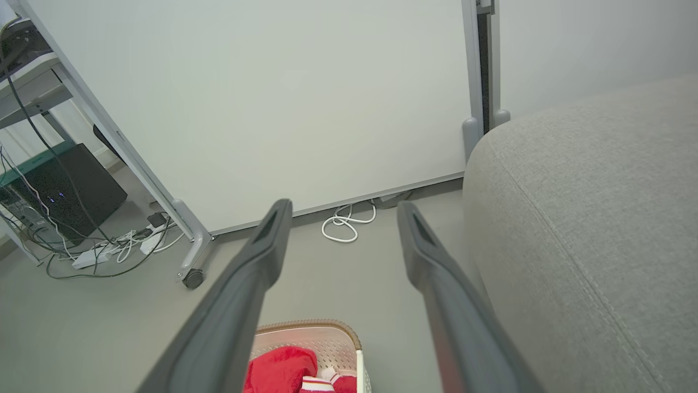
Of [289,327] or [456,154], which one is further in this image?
[456,154]

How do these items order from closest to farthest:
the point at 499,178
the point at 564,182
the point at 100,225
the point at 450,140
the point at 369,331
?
the point at 564,182, the point at 499,178, the point at 369,331, the point at 450,140, the point at 100,225

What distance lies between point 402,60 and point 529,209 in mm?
474

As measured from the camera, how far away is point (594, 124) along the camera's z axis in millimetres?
317

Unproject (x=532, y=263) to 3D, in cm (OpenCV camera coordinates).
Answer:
(18.5, 6.9, 26.1)

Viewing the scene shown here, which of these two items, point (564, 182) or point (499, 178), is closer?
point (564, 182)

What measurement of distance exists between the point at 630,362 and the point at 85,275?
1.731 m

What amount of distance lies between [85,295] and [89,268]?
24.0 centimetres

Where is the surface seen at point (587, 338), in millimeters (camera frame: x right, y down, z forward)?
(181, 109, 190)

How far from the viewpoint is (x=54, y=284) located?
1.210 meters

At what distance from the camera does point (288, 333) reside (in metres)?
0.473

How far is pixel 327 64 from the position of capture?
2.071 feet

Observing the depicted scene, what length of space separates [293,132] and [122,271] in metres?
1.015

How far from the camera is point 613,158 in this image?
0.262 m

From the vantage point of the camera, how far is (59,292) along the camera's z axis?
1.129 meters

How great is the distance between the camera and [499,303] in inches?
13.88

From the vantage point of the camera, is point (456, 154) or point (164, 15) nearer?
point (164, 15)

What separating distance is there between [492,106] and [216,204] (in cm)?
88.1

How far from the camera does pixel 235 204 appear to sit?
2.931 feet

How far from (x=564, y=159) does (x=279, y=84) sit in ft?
1.971

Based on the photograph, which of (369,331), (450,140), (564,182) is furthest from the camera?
(450,140)

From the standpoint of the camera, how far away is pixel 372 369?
20.02 inches

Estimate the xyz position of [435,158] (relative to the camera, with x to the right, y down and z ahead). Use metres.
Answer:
(0.254, -0.103, 0.766)
